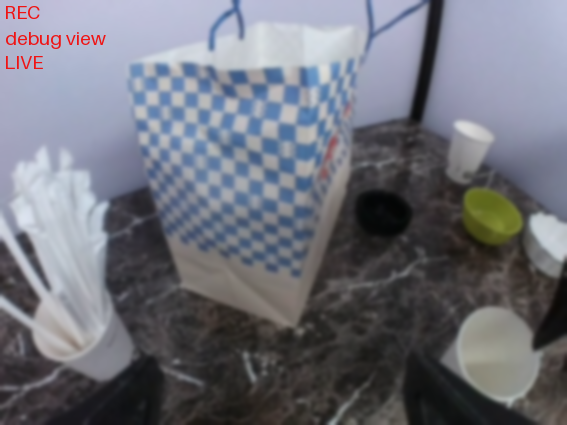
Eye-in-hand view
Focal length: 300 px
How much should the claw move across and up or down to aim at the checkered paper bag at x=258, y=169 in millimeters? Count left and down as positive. [16, -30]
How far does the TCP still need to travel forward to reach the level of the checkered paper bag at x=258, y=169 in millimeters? 140
